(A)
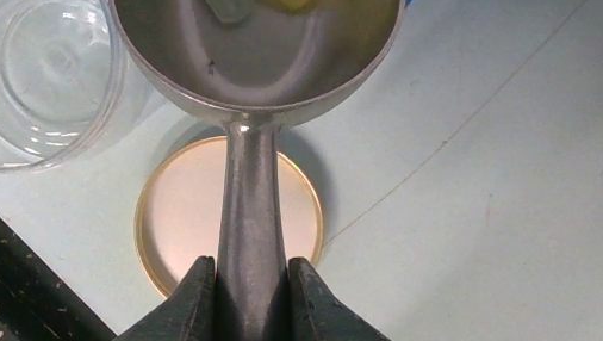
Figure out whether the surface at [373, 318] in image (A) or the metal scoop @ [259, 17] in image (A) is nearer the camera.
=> the metal scoop @ [259, 17] in image (A)
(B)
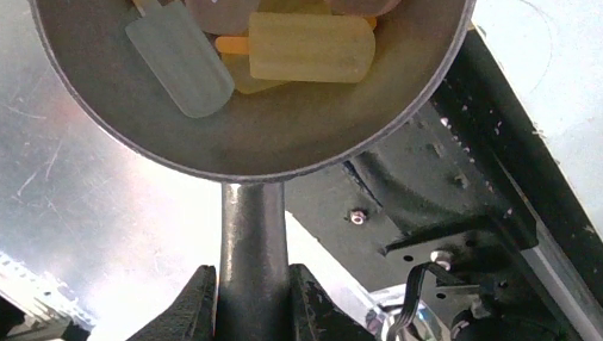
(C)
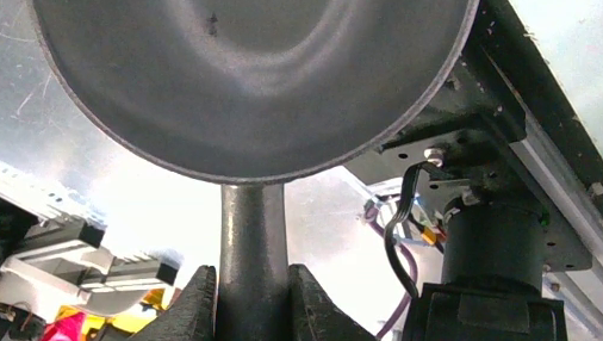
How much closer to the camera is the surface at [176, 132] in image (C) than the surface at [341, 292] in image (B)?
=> 263 millimetres
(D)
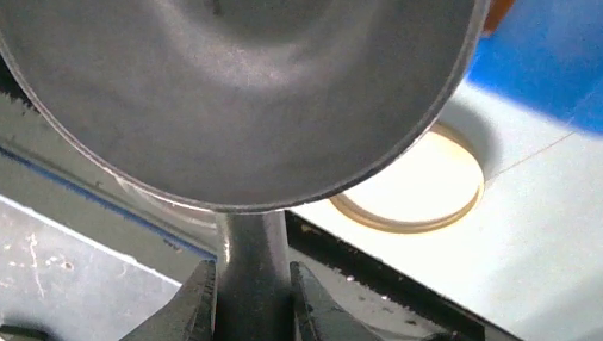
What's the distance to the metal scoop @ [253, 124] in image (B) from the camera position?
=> 117 millimetres
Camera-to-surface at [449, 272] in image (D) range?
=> 349 millimetres
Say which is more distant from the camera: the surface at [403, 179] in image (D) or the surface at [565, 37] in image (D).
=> the surface at [403, 179] in image (D)
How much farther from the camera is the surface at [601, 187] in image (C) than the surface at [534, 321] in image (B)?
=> 48 millimetres
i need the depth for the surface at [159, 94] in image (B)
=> 115 millimetres
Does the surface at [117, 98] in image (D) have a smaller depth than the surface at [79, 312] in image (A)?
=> yep
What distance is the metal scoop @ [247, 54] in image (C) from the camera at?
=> 128 millimetres
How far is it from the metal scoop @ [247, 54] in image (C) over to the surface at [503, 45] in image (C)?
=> 194 millimetres
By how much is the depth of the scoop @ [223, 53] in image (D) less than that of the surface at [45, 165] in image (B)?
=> 259 millimetres
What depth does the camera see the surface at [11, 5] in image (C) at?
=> 307 millimetres
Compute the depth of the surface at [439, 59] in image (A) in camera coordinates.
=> 253 millimetres
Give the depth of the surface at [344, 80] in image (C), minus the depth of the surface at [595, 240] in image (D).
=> -181 millimetres
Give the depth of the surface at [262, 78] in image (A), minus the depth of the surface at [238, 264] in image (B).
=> 47 millimetres
